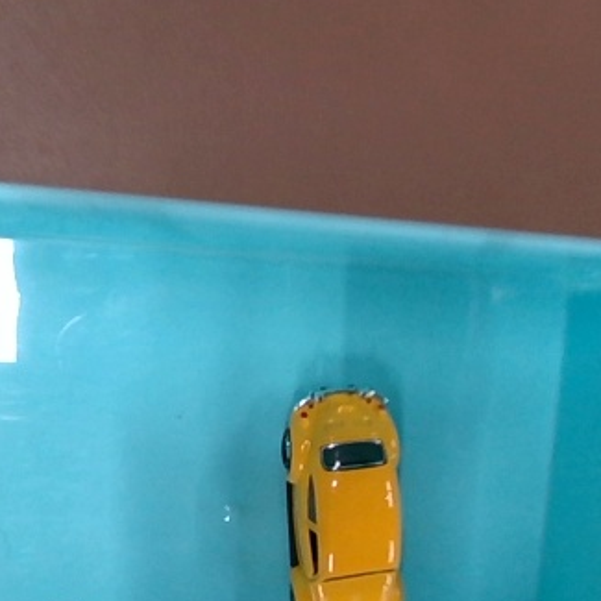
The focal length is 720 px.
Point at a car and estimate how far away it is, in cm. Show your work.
Position in the image: (343, 540)
Edges: (289, 517), (401, 513)
Apparent size = √((401 − 289)² + (517 − 513)²) = 112 px
Actual size ≈ 4.4 cm
Depth = focal length × actual size ÷ apparent size = 720 × 4.4 ÷ 112 = 28.3 cm
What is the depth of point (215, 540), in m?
0.295
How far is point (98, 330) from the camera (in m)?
0.272
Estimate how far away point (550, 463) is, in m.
0.327
